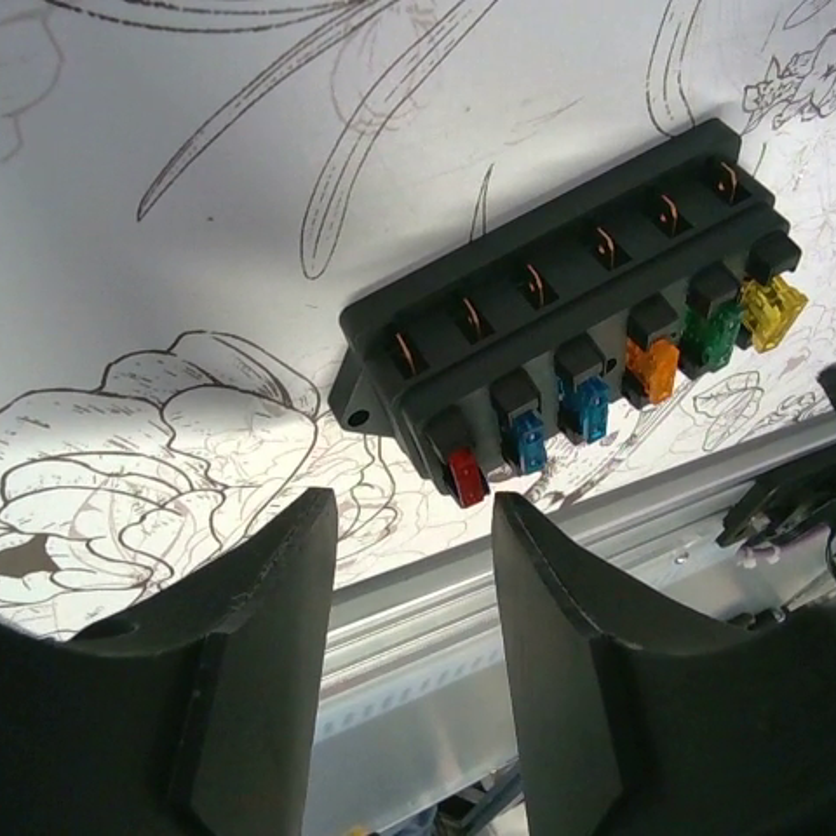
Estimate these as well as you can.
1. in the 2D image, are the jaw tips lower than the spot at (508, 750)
No.
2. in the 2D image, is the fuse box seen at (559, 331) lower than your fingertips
No.
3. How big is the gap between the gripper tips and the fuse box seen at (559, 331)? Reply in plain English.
Distance is 5.1 cm.
